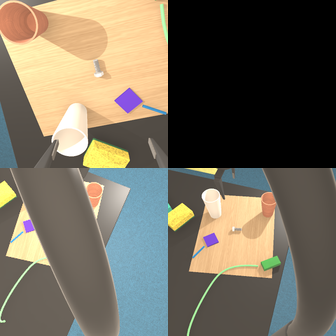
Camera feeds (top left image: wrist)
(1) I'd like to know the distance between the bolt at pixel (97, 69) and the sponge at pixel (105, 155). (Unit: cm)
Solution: About 22.9cm.
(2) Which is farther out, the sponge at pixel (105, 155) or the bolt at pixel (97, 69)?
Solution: The sponge.
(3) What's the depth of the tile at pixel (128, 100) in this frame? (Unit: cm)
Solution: About 40.3cm.
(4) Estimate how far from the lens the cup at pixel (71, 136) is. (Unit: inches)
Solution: About 15.1in.
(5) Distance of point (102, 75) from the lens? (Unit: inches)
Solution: About 14.9in.
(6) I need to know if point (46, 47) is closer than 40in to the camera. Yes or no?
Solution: Yes.
